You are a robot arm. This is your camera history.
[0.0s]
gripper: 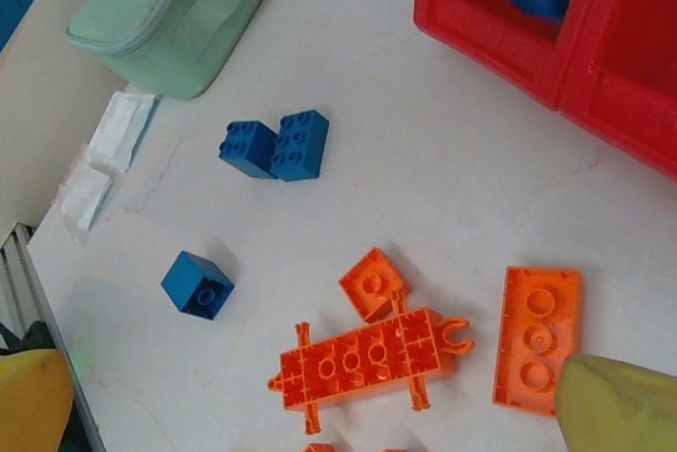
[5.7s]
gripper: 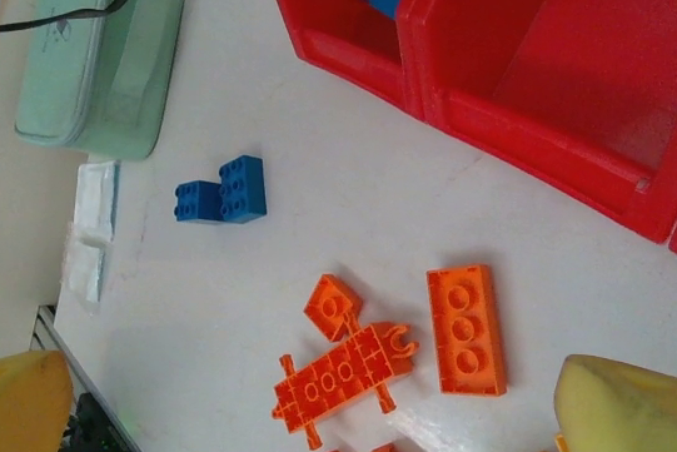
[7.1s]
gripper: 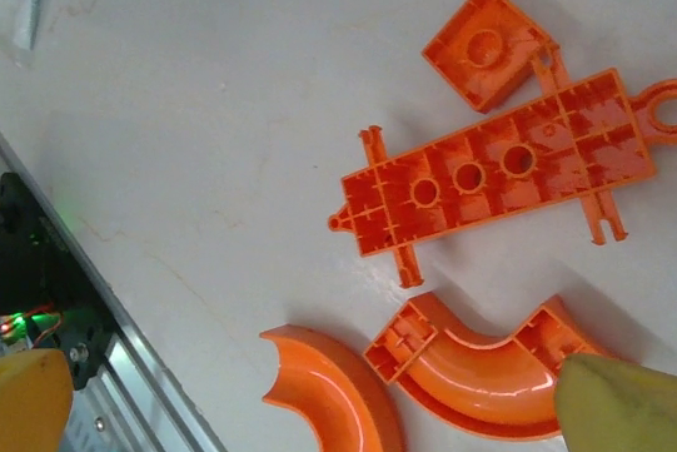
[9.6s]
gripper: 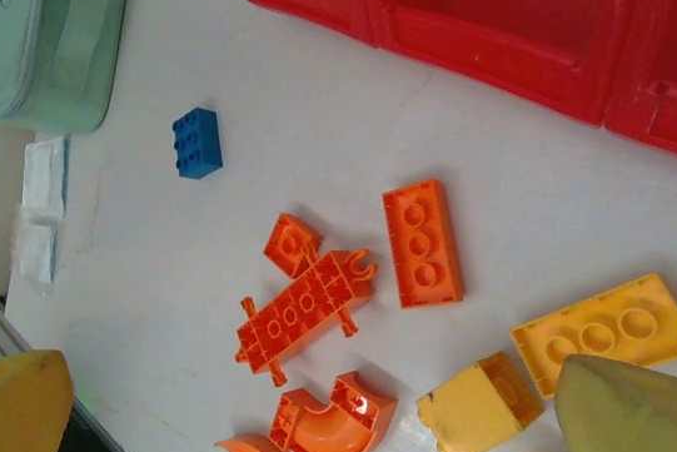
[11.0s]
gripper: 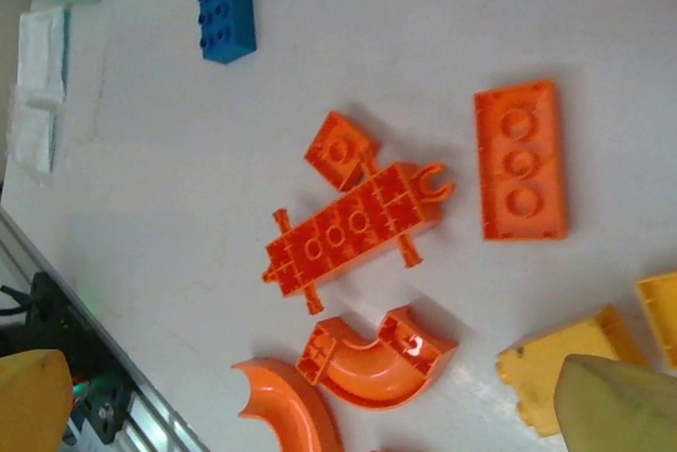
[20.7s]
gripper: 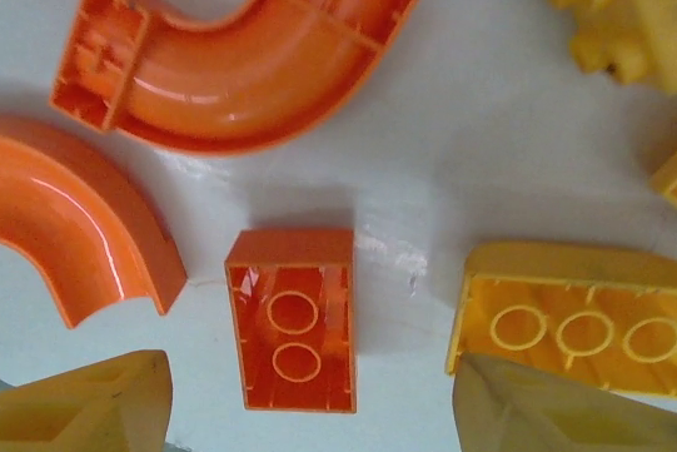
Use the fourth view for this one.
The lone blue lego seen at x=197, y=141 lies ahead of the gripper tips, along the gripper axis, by 29.0 cm.
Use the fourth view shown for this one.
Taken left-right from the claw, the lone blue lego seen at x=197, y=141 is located 8.9 cm to the left.
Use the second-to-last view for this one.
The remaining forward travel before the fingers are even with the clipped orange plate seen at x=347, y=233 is 14.2 cm.
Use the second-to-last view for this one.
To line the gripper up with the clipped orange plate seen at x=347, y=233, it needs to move 1.7 cm to the right.
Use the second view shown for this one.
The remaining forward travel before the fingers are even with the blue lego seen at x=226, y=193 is 28.5 cm.
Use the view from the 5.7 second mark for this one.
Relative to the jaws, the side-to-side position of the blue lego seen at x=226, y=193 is 6.8 cm to the left.
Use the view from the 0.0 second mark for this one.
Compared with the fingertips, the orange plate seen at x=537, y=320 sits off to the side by 10.4 cm to the right.
